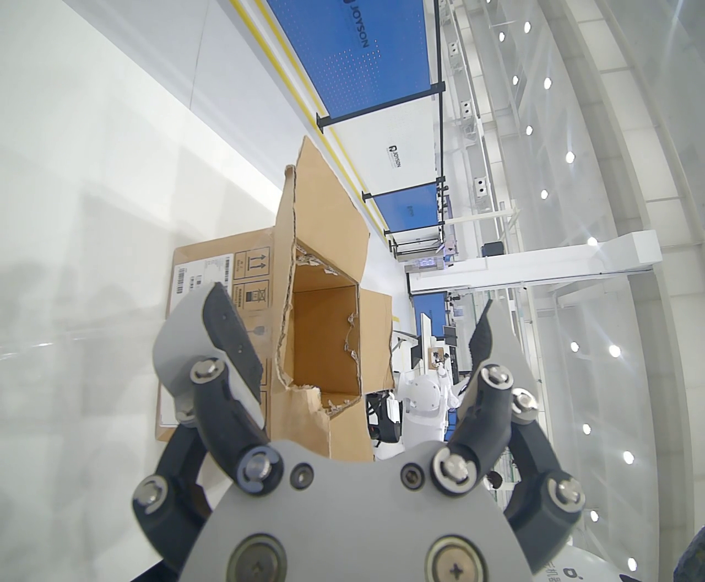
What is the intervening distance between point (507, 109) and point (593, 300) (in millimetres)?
4776

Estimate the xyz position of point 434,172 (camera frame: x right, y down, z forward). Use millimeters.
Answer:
(928, -1443, 3187)

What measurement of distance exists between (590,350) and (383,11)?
6646 mm

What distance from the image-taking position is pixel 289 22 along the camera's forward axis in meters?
1.629

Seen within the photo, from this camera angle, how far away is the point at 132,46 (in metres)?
0.845

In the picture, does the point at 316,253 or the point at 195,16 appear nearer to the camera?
the point at 316,253

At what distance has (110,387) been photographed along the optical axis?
0.257m

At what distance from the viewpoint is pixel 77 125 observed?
24.6cm

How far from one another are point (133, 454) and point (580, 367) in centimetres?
734.3

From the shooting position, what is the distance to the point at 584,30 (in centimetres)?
441.1

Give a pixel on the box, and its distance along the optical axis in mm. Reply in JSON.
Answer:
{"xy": [325, 331], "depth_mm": 570}

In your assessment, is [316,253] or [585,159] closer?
[316,253]

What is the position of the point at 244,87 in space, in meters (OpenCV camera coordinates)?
(-0.657, -1.167, 1.453)

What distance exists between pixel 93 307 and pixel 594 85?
7.496 m

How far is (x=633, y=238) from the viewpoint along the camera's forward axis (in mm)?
4109

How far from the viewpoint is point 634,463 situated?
4.267 metres

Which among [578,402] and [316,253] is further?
[578,402]

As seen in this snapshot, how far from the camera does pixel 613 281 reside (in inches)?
185.07
